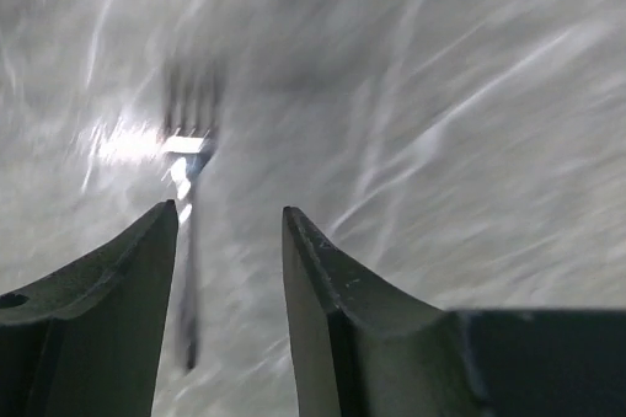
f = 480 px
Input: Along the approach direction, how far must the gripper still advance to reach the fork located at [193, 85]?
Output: 9.1 cm
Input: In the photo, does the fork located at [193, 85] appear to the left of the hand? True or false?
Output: true
